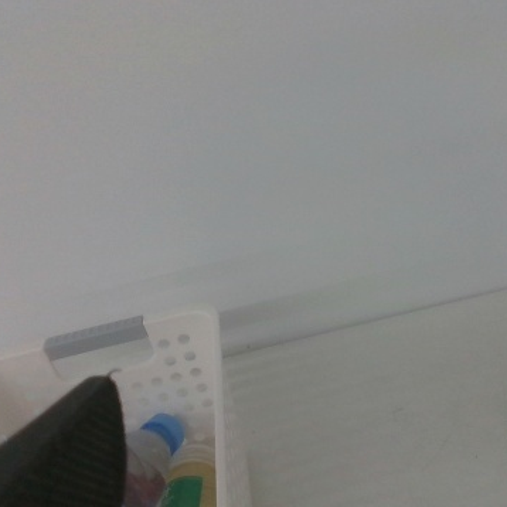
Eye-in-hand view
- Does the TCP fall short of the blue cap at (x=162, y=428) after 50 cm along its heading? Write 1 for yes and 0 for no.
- 0
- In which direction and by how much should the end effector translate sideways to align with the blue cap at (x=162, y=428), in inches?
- Roughly 4.2 in left for the blue cap at (x=162, y=428).
